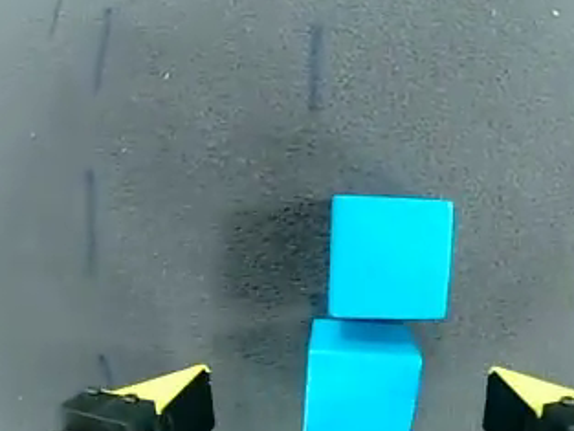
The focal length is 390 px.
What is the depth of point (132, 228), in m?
0.121
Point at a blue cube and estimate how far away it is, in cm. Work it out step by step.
Position in the image: (389, 243)
Opposite edges: (388, 317), (393, 198)
Size in pixels = sqrt((393 - 388)^2 + (317 - 198)^2) = 119 px
True size ≈ 3.0 cm
Depth = focal length * true size / size in pixels = 390 * 3.0 / 119 = 9.8 cm
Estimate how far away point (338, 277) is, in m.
0.094
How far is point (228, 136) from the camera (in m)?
0.120
